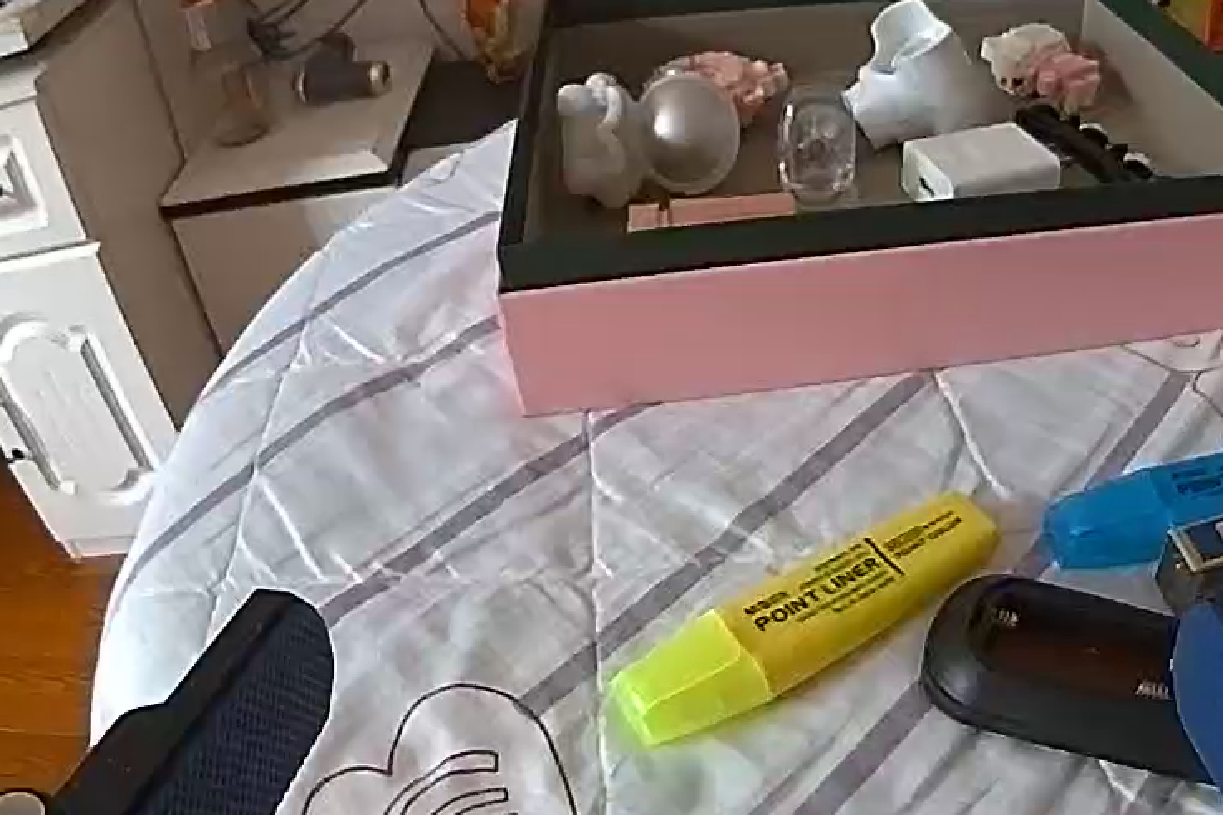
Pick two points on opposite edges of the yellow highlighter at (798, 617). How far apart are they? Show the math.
Physical size ~ 2.6 cm
Opposite edges: (776, 574), (827, 671)
Apparent size = sqrt((827 - 776)**2 + (671 - 574)**2) = 110 px
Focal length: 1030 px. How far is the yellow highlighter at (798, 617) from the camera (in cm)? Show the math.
Depth = focal length * physical size / apparent size = 1030 * 2.6 / 110 = 24.3 cm
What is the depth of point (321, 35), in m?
1.341
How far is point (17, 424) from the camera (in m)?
1.013
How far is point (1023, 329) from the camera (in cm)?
31.3
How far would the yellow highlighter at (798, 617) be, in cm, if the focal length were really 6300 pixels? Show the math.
Depth = focal length * physical size / apparent size = 6300 * 2.6 / 110 = 148.9 cm
